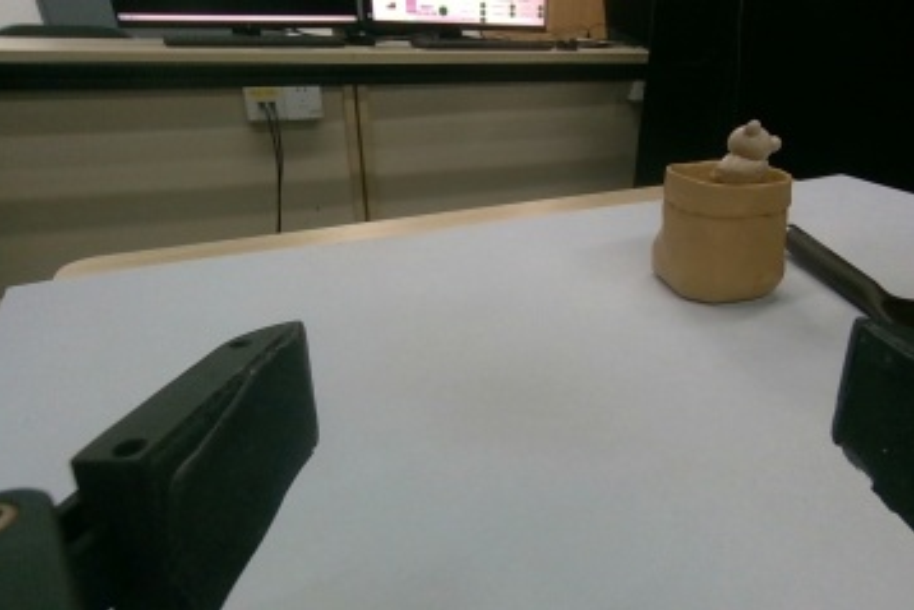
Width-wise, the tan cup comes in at 7.7 centimetres.
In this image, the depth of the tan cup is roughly 33.3 centimetres.
